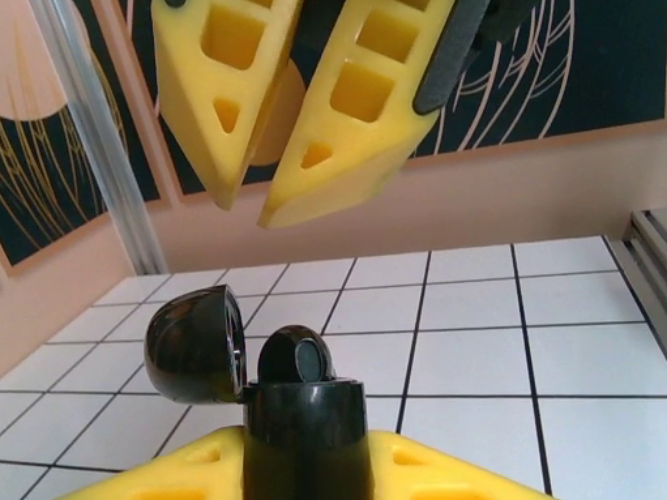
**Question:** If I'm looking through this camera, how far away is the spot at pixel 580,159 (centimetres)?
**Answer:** about 67 centimetres

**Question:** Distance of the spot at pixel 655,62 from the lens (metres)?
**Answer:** about 0.61 metres

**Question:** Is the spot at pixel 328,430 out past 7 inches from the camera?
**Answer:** nope

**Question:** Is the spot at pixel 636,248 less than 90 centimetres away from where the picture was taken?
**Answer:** yep

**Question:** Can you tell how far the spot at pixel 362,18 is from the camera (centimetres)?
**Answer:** about 10 centimetres

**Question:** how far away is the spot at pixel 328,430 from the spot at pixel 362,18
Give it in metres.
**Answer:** about 0.08 metres

